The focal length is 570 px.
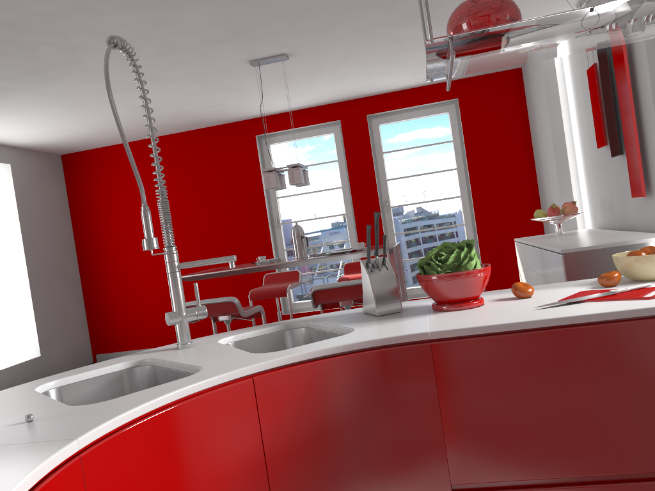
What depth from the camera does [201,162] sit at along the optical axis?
6679 millimetres

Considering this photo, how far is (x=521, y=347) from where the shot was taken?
1.39m

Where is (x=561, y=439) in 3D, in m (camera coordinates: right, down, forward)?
(0.57, 0.47, 1.39)

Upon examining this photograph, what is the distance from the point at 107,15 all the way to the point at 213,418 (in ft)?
9.32

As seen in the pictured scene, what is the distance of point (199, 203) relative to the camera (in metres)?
6.71

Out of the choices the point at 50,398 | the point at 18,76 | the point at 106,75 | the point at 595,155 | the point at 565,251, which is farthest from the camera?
the point at 595,155

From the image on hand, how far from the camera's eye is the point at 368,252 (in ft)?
5.95

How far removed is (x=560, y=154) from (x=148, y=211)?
4378 millimetres

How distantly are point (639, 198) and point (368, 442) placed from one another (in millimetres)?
3153

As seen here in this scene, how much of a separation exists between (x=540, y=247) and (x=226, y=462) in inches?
120

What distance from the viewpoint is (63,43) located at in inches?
142

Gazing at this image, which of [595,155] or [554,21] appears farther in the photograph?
[595,155]

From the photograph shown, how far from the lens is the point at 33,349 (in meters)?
6.18

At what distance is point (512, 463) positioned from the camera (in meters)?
1.41

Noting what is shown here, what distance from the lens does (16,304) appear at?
619 centimetres

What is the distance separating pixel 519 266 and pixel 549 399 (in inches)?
145

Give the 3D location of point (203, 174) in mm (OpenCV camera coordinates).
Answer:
(-1465, -833, 6682)

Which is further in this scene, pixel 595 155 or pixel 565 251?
pixel 595 155

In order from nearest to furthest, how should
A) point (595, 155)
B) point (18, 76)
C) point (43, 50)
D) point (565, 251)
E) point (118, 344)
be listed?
point (565, 251)
point (43, 50)
point (18, 76)
point (595, 155)
point (118, 344)

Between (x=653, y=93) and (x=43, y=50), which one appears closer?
(x=653, y=93)

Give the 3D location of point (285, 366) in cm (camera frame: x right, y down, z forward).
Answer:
(-10, 30, 140)

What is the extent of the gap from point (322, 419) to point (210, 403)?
299mm

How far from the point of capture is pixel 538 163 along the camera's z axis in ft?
19.2
